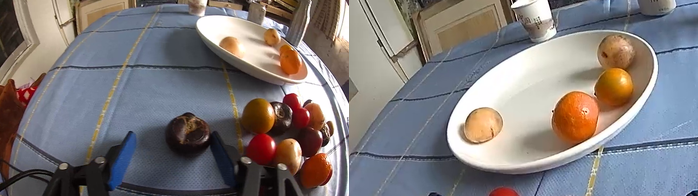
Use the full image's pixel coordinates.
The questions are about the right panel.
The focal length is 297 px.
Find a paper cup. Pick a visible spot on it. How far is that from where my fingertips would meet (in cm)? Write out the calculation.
Where the fingertips would meet: pixel (569, 194), depth ~ 12.9 cm
Paper cup: pixel (534, 17), depth ~ 52.6 cm
Ahead = object depth - fingertip depth = 52.6 - 12.9 = 39.7 cm
Right of the fingertips ~ -6.1 cm
Down from the fingertips ~ -21.3 cm
Straight-line distance = sqrt(ahead**2 + right**2 + down**2) = sqrt(39.7**2 + (-6.1)**2 + (-21.3)**2) = 45.5 cm
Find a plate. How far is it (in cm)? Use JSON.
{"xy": [527, 92], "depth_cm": 39.9}
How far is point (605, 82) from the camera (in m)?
0.29
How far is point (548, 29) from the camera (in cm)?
55.0
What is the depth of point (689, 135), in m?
0.25
